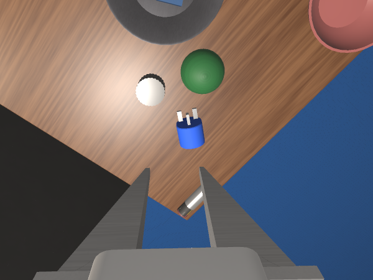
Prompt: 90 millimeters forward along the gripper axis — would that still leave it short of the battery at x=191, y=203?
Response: yes

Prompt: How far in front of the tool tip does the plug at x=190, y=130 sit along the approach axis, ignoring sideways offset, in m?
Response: Approx. 0.196 meters.

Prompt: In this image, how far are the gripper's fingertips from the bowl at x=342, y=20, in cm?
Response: The bowl at x=342, y=20 is 33.2 centimeters away.

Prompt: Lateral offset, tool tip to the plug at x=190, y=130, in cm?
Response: Approximately 2.4 centimeters right.

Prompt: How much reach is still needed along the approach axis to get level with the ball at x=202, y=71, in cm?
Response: 18.4 centimeters or so.

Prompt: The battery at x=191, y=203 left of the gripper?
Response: no

